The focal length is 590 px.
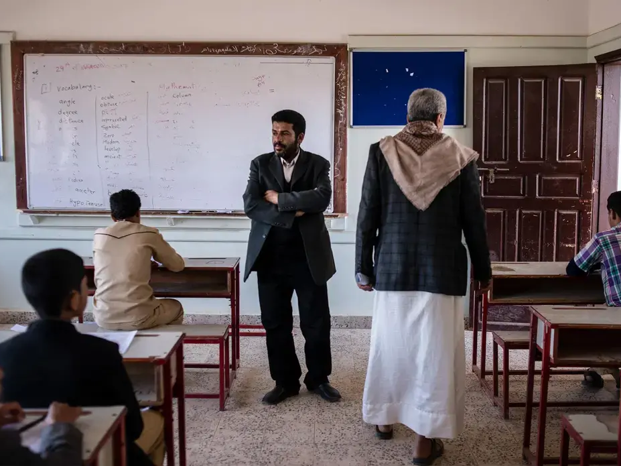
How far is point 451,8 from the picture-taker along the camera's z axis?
14.4 ft

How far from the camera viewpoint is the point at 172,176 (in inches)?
178

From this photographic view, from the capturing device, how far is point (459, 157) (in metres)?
2.33

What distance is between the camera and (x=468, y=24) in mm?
4389

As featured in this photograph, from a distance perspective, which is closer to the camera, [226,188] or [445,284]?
[445,284]

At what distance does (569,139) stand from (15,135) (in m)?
4.18

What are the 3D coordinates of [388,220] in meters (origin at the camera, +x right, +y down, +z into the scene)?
(0.32, -0.05, 2.41)

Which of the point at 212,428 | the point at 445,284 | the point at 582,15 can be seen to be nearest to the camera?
the point at 445,284

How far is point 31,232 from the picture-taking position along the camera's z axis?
4647mm

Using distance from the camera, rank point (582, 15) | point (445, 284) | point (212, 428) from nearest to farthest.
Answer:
point (445, 284) → point (212, 428) → point (582, 15)

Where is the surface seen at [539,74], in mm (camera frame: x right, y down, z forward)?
(1676, -1157, 4280)

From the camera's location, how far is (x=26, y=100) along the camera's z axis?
451 centimetres

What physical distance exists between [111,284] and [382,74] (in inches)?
104

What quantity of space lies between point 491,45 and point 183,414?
11.4 feet

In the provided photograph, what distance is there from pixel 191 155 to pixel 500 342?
105 inches

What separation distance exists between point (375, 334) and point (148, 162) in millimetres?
2714

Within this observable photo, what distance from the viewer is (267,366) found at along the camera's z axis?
12.2ft

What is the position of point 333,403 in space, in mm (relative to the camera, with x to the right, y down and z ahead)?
(124, 903, 3115)

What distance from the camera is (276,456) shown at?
256 cm

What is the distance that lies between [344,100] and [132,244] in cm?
228

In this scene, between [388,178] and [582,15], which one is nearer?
[388,178]

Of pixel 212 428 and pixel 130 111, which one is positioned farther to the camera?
pixel 130 111

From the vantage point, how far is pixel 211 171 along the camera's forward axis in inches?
178
